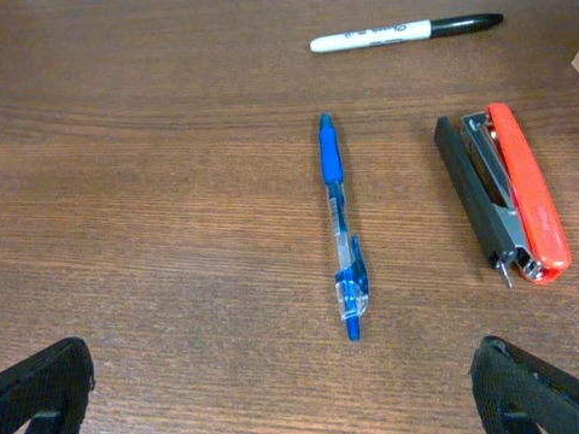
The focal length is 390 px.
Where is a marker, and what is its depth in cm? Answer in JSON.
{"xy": [426, 29], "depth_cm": 27.9}
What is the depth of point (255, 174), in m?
0.248
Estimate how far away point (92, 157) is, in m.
0.277
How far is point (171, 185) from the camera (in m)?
0.254
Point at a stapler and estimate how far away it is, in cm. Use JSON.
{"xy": [496, 175], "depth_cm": 20.1}
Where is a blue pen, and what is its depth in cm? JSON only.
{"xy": [351, 282], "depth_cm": 19.3}
